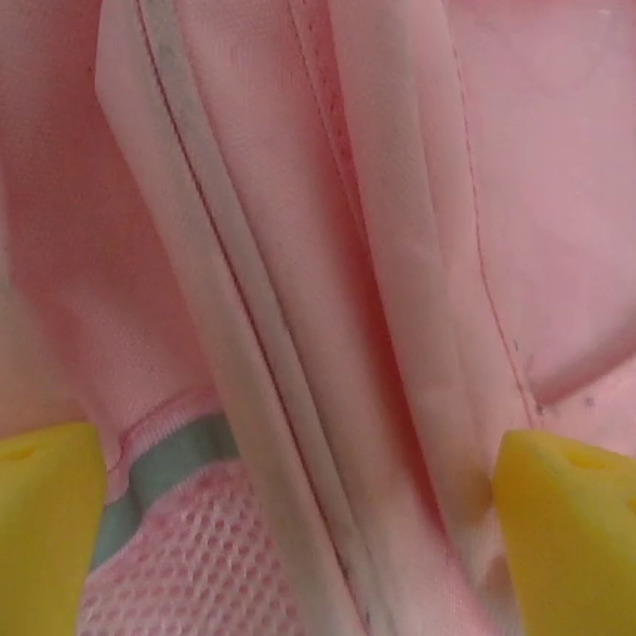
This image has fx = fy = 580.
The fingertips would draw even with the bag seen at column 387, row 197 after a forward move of 0.4 inches.
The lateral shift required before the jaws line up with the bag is 0.5 inches right.
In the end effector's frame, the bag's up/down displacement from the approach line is 1.6 inches up.
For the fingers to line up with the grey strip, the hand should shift 0.6 inches left.
